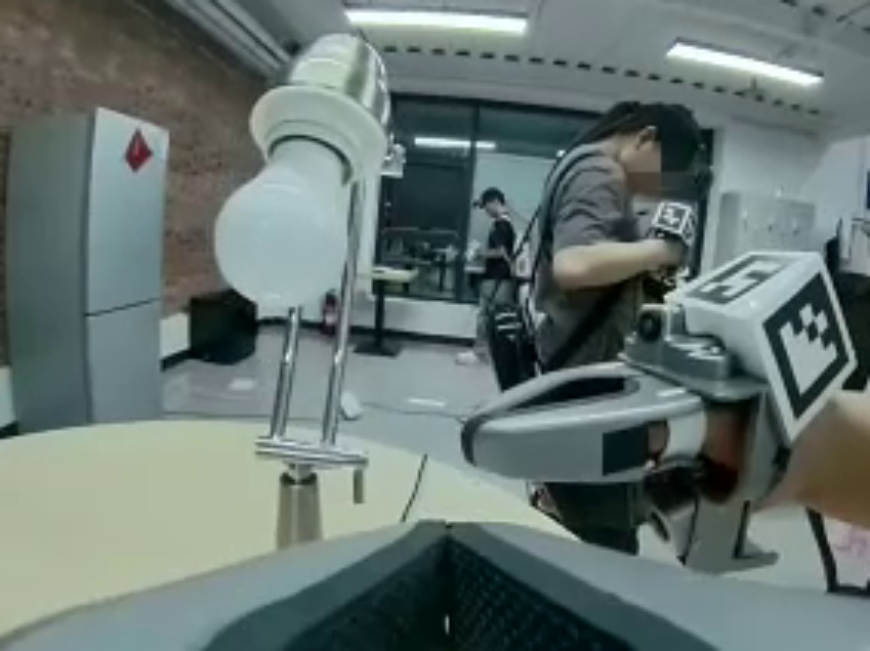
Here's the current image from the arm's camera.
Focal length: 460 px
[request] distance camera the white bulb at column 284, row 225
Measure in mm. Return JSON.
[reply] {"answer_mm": 153}
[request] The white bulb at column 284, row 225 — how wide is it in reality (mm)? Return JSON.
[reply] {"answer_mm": 46}
